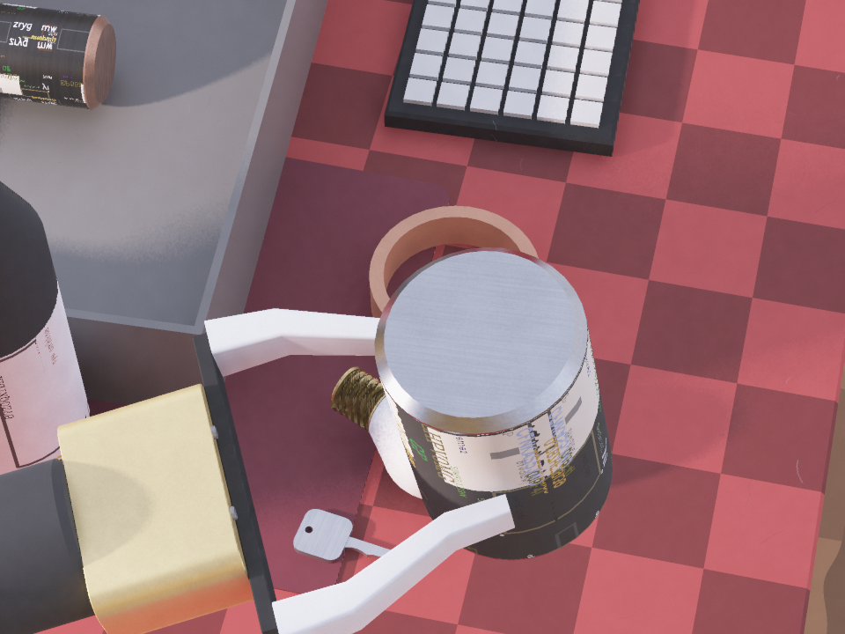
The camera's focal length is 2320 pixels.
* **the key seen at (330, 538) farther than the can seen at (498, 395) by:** 0.38 metres
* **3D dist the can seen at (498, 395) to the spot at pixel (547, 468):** 0.04 metres
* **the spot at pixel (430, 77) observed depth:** 1.32 metres
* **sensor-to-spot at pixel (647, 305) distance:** 1.24 metres
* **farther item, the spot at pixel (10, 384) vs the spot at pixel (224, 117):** the spot at pixel (224, 117)
